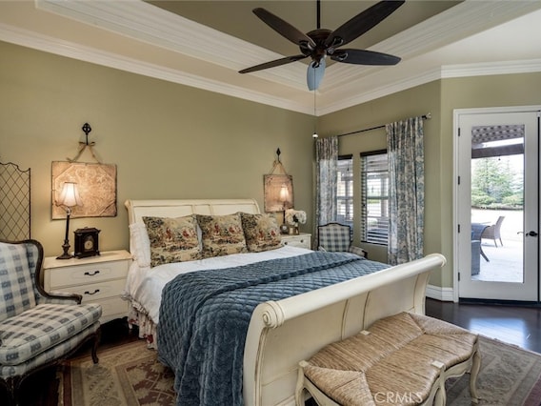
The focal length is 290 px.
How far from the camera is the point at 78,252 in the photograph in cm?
290

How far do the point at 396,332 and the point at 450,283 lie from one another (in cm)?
254

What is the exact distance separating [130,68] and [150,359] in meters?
3.19

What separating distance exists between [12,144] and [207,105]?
227 centimetres

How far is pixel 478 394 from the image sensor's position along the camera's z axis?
7.06ft

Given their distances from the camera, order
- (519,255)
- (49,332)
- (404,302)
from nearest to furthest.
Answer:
(49,332)
(404,302)
(519,255)

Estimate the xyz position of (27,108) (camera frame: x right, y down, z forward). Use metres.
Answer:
(-2.47, -0.96, 2.86)

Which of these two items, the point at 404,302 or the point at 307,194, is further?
the point at 307,194

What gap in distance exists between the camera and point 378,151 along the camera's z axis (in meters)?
4.58

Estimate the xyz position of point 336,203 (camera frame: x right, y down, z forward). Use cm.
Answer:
(116, 1, 523)

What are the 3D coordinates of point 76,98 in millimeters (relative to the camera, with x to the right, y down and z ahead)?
(-2130, -1144, 3128)

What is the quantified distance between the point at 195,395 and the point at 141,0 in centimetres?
342

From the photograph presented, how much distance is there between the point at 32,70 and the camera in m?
2.89

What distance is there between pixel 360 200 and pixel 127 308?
3699mm

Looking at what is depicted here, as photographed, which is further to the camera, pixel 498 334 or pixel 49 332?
pixel 498 334

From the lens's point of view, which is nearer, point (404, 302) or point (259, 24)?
point (404, 302)

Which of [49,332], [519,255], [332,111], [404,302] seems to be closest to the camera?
[49,332]

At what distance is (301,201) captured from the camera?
17.5 feet

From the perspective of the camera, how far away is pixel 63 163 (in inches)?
120

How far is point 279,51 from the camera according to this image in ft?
12.8

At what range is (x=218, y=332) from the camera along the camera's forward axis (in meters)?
1.59

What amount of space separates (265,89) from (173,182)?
6.54ft

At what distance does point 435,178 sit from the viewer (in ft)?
13.1
